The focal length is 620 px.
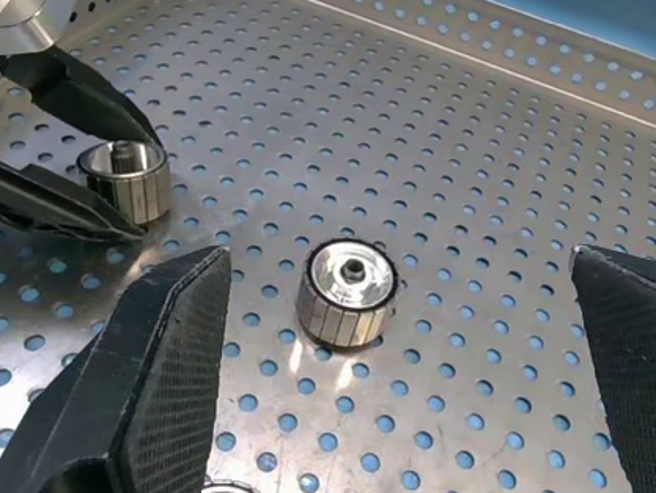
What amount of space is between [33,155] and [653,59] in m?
0.346

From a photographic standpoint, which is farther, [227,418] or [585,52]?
[585,52]

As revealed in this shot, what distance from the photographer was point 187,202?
0.885 feet

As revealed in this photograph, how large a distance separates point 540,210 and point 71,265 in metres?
0.218

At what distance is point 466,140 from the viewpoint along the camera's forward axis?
13.24 inches

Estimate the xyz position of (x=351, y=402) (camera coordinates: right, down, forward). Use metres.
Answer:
(0.008, 0.055, 0.224)

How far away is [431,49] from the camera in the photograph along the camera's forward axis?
397mm

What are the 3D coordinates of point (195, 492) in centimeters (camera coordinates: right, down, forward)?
(-1.7, 3.2, 8.3)

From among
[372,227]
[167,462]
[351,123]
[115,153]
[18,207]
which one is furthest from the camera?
[351,123]

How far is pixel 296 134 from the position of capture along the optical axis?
31.3 centimetres

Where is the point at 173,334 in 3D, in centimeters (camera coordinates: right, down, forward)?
(-1.9, 1.0, 7.5)

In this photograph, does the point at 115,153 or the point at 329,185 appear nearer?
the point at 115,153

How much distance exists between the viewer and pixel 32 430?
0.063m

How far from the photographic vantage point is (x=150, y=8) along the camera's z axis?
36.9 cm

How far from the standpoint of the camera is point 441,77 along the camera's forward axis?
1.239ft

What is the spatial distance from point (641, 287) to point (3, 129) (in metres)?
0.278

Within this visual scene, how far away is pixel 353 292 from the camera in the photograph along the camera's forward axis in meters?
0.223

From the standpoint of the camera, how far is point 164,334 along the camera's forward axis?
7.4 cm

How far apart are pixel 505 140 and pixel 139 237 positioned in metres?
0.206

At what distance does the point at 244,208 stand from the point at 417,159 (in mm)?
98

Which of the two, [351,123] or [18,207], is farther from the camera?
[351,123]

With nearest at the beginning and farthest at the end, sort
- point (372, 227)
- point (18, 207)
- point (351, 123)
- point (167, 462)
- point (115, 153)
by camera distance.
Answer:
point (167, 462) → point (18, 207) → point (115, 153) → point (372, 227) → point (351, 123)

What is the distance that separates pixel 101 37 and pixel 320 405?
0.244m
